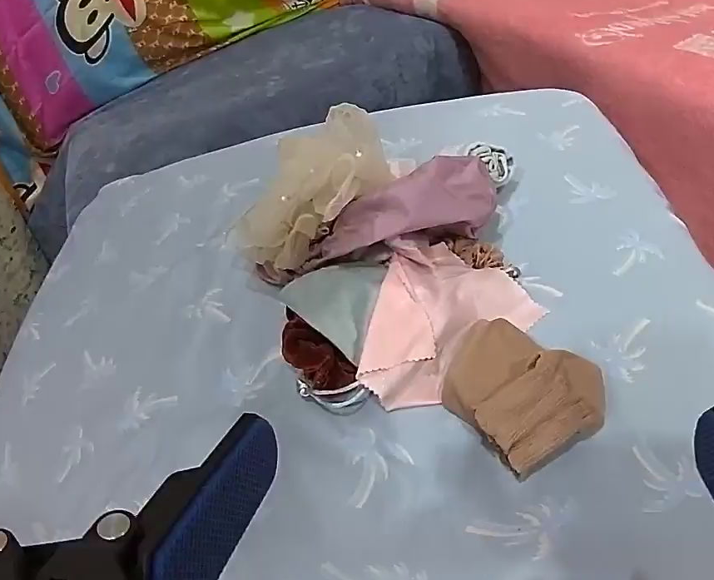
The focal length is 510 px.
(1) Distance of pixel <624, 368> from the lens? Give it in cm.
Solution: around 28 cm
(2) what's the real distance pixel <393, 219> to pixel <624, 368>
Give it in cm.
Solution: around 17 cm
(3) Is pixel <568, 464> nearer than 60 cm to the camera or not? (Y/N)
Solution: Y
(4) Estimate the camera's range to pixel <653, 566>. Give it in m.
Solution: around 0.20 m
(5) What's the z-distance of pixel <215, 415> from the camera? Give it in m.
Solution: around 0.34 m
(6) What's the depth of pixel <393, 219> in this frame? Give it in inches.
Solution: around 13 in
